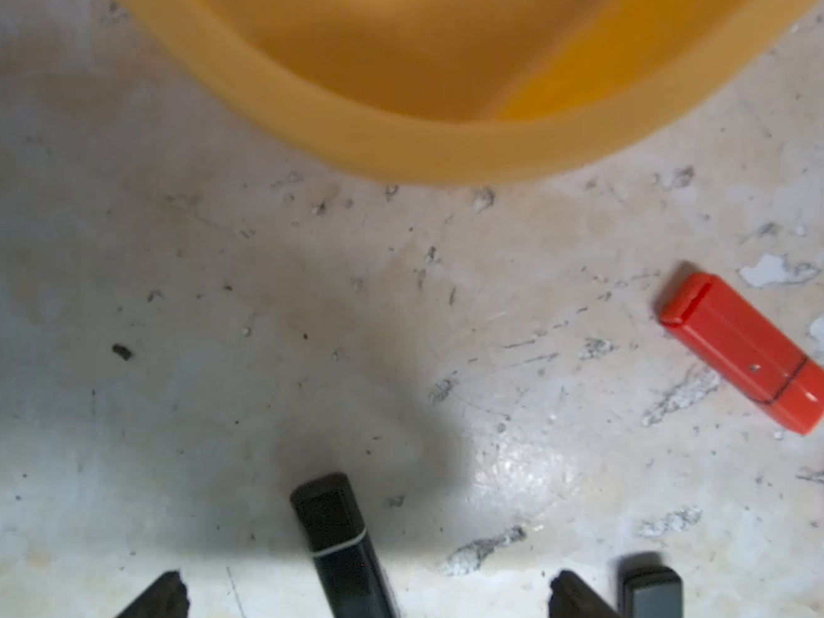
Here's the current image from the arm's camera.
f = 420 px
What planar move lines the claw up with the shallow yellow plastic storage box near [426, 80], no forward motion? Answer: right by 1.2 centimetres, up by 9.8 centimetres
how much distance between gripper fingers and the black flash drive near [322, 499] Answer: 3.2 centimetres
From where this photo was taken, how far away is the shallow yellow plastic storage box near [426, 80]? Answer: 10.6 centimetres
